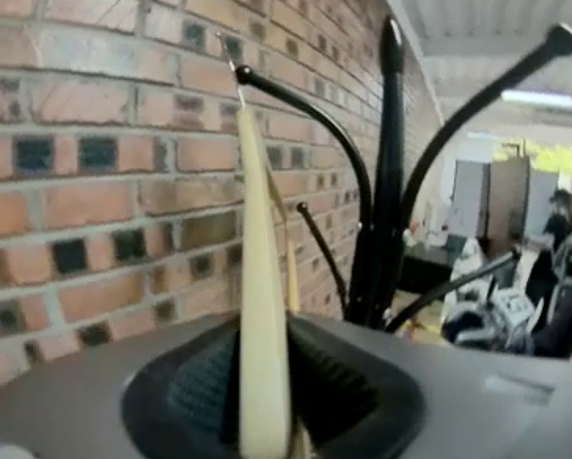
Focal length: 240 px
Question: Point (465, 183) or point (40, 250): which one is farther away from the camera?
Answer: Point (465, 183)

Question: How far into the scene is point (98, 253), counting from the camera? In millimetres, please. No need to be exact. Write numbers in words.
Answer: Two hundred forty-one millimetres

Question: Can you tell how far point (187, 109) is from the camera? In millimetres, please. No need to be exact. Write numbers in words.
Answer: Two hundred eighty-six millimetres

